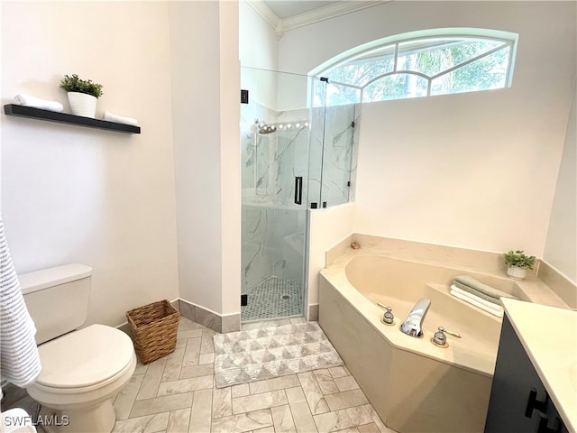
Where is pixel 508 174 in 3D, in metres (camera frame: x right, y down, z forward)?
(1.84, -0.35, 2.13)

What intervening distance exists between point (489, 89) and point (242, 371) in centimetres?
290

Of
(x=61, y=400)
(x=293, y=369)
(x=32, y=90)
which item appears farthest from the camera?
(x=293, y=369)

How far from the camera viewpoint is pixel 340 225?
2543 mm

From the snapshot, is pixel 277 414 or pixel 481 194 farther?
pixel 481 194

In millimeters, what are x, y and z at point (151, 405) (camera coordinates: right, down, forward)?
(-782, 1081, 1462)

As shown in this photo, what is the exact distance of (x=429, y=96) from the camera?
2.32m

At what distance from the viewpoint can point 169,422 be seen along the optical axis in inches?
54.0

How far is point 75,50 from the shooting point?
1.50 metres

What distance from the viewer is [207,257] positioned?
82.7 inches

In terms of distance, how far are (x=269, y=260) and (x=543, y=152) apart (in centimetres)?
264

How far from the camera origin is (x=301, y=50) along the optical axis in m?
2.99

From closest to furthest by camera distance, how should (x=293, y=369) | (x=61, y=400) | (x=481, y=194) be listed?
1. (x=61, y=400)
2. (x=293, y=369)
3. (x=481, y=194)

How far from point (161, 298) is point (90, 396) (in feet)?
3.63

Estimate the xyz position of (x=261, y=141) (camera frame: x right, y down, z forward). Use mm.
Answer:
(-287, -812, 2754)

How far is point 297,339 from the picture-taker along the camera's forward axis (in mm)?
2072

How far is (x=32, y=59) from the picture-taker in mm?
1329

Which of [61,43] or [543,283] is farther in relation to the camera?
[543,283]

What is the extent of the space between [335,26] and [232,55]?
155cm

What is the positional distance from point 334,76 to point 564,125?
2.10m

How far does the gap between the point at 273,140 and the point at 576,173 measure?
2.49 metres

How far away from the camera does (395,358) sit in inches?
52.1
